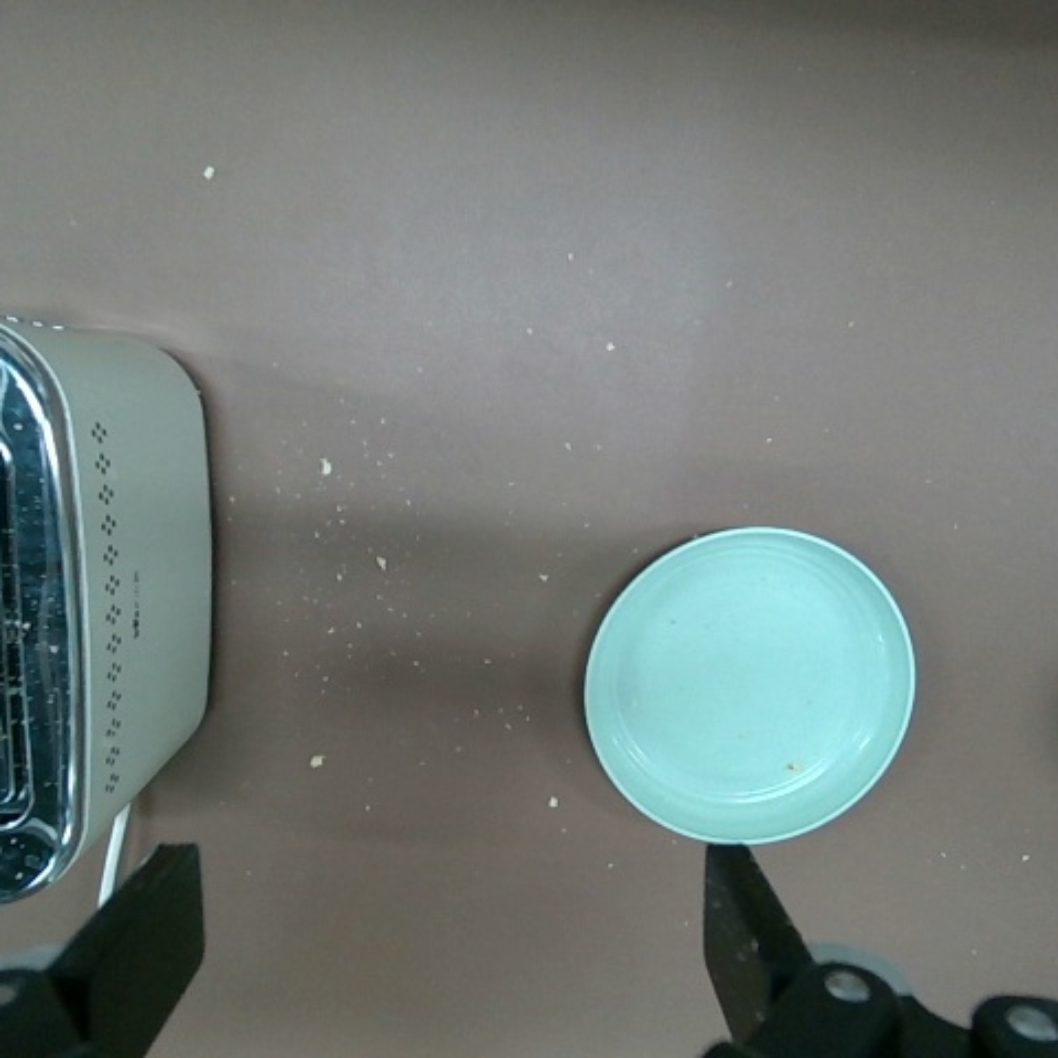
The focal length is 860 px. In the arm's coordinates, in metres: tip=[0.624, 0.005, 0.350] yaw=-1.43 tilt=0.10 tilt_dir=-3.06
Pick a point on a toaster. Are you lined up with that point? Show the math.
Toaster: at (5, 578)
Where the gripper would land: (495, 530)
Offset right in the picture ≈ -0.186 m
Offset up in the picture ≈ 0.018 m (measured parallel to the ground, though from here the point appears below the landing spot)
Picture right, in the arm's axes = (cos(yaw), sin(yaw)) = (cos(-1.43), sin(-1.43)) = (0.140, -0.990)
Picture up, in the arm's axes = (-sin(yaw), cos(yaw)) = (0.990, 0.140)
Move = offset right · picture right + offset up · picture up = -0.186 · (0.140, -0.990) + 0.018 · (0.990, 0.140) = (-0.008, 0.187) m
Goal = tip + move = (0.624, 0.005) + (-0.008, 0.187) = (0.616, 0.192) m
Distance to move = √((-0.008)² + 0.187²) = 0.187 m
Lined up (within 0.02 m)? 0.187 ≥ 0.02, so no
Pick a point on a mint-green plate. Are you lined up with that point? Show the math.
Mint-green plate: at (750, 673)
Where the gripper would land: (495, 530)
Offset right in the picture ≈ 0.156 m
Offset up in the picture ≈ -0.092 m
Picture right, in the arm's axes = (cos(yaw), sin(yaw)) = (cos(-1.43), sin(-1.43)) = (0.140, -0.990)
Picture up, in the arm's axes = (-sin(yaw), cos(yaw)) = (0.990, 0.140)
Move = offset right · picture right + offset up · picture up = 0.156 · (0.140, -0.990) + (-0.092) · (0.990, 0.140) = (-0.069, -0.167) m
Goal = tip + move = (0.624, 0.005) + (-0.069, -0.167) = (0.555, -0.162) m
Distance to move = √((-0.069)² + (-0.167)²) = 0.181 m
Lined up (within 0.02 m)? 0.181 ≥ 0.02, so no
